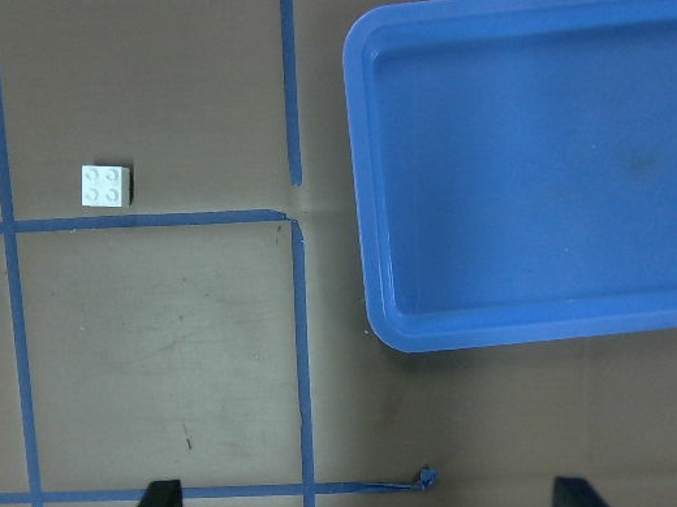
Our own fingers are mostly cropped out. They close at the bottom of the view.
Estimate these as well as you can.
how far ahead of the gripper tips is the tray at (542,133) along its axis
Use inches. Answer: That'd be 13.5 inches.
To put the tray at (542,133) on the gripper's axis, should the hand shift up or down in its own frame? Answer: Move up.
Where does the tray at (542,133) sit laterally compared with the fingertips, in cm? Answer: 16.1 centimeters to the right, more or less.
